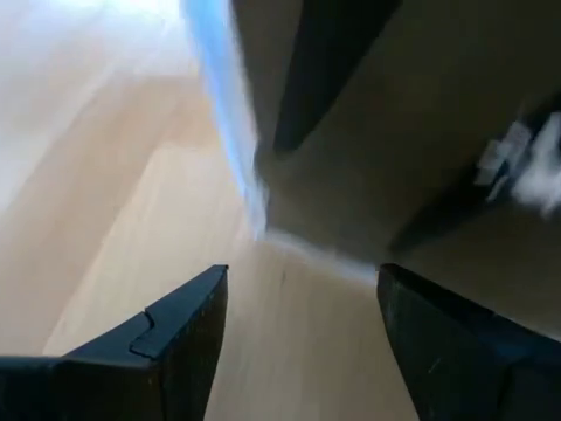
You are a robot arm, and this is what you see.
For the spot at pixel (x=383, y=372) and the spot at pixel (x=13, y=30), whose distance to the camera is larger?
Answer:
the spot at pixel (x=13, y=30)
From the camera, how far is the spot at pixel (x=226, y=358)?
Answer:
0.113 m
Is the camera more than 0.05 m away from the spot at pixel (x=424, y=292)? Reply YES or NO.
Answer:
YES
Guess how far the spot at pixel (x=254, y=247) is from the lens.
Answer:
0.135 m
How far away from the viewer does the spot at pixel (x=202, y=350) sit?
Answer:
0.079 m
